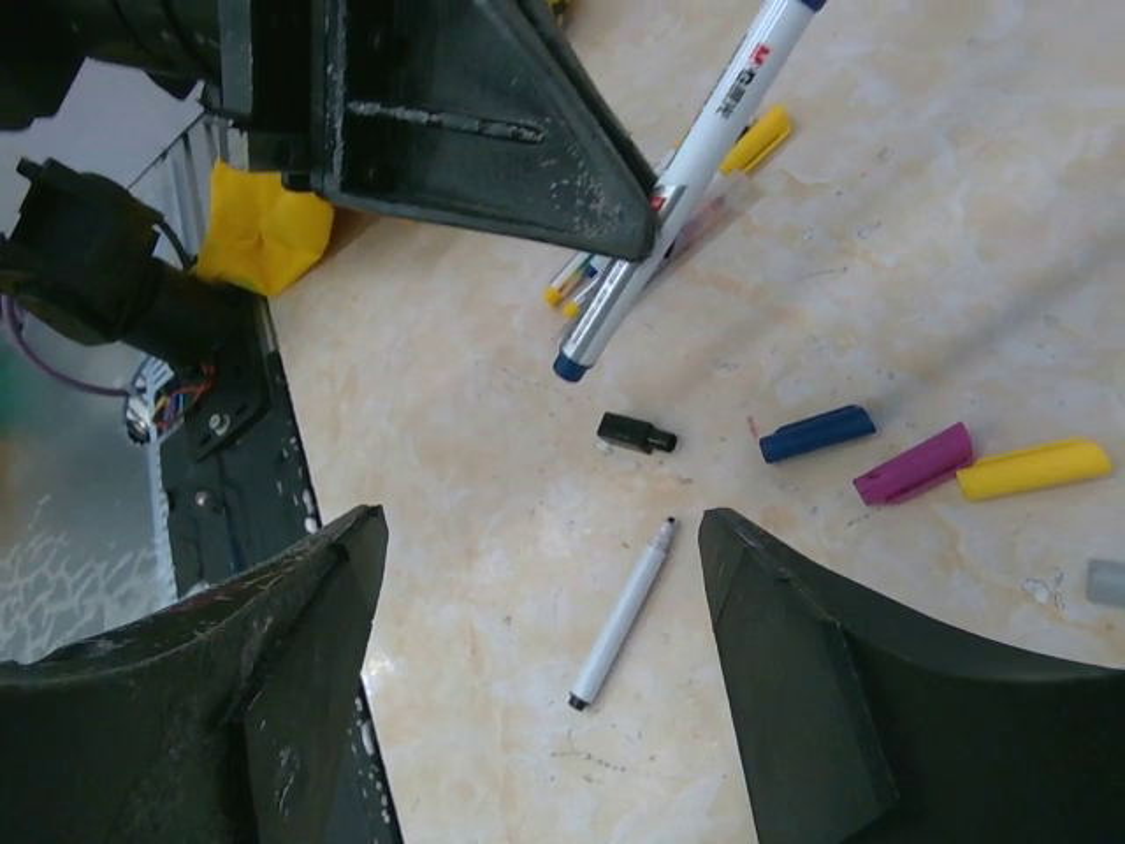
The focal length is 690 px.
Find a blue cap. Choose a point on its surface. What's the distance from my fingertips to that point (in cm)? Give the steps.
Where the fingertips would meet: at (545, 521), depth ≈ 14.9 cm
Blue cap: at (837, 426), depth ≈ 25.7 cm
Forward = object depth - fingertip depth = 25.7 - 14.9 = 10.8 cm
Right of the fingertips ≈ 10.7 cm
Down from the fingertips ≈ -2.1 cm
Straight-line distance = √(forward² + right² + down²) = √(10.8² + 10.7² + (-2.1)²) = 15.3 cm
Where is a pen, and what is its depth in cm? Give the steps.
Location: (600, 660)
Opposite edges: (576, 707), (671, 518)
Size in the image = √((671 - 576)² + (707 - 518)²) = 212 px
Actual size ≈ 8.4 cm
Distance = focal length × actual size / size in the image = 690 × 8.4 / 212 = 27.3 cm
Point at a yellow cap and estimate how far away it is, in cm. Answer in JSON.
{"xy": [1064, 461], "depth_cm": 21.8}
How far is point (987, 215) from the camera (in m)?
0.27
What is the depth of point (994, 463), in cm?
22.9
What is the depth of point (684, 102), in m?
0.37
